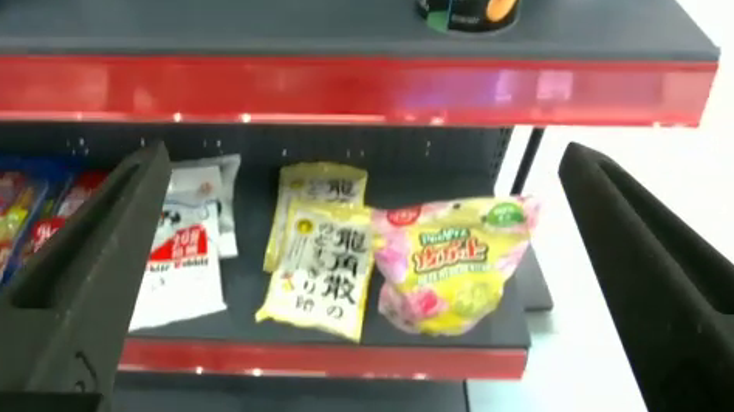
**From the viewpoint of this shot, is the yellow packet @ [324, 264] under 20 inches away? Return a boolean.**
False

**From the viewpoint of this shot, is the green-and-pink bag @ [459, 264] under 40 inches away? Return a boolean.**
True

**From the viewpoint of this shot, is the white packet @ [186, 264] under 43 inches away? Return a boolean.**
True

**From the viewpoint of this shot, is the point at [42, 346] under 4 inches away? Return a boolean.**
True

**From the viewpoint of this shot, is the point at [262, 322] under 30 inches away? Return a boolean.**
True

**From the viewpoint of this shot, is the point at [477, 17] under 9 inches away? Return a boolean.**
False

